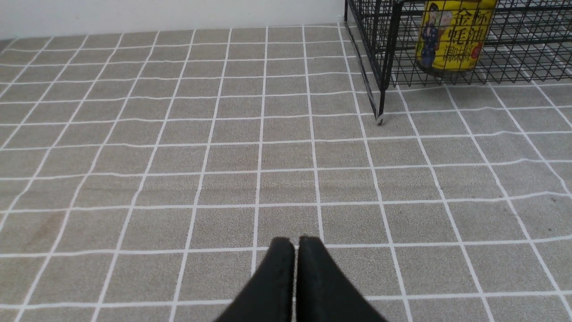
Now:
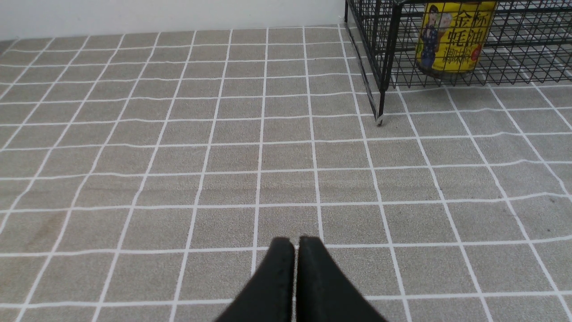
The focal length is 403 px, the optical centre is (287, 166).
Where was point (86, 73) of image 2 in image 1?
[85, 72]
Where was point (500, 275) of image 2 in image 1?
[501, 275]
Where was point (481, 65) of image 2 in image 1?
[481, 64]
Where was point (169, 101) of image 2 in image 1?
[168, 101]
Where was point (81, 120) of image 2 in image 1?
[80, 119]
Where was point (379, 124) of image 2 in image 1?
[379, 123]
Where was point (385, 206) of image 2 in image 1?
[385, 206]
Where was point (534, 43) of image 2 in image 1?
[535, 41]
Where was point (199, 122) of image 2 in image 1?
[198, 121]
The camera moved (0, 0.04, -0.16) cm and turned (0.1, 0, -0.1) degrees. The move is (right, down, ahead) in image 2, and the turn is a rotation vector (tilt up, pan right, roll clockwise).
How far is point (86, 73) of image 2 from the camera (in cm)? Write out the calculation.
In image 1: (85, 72)
Lens distortion: small
Without the rotation = (85, 72) rotated by (-0.1, 0, 0.1) degrees = (85, 72)
Shift in x = 85 - 86 = -1 px, too small to triangulate
Estimated depth ≈ 48.8 cm
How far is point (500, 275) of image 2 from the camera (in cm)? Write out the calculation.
In image 1: (501, 275)
Lens distortion: small
Without the rotation = (501, 275) rotated by (-0.1, 0, 0.1) degrees = (501, 276)
Shift in x = 501 - 500 = 1 px, too small to triangulate
Estimated depth ≈ 26.4 cm
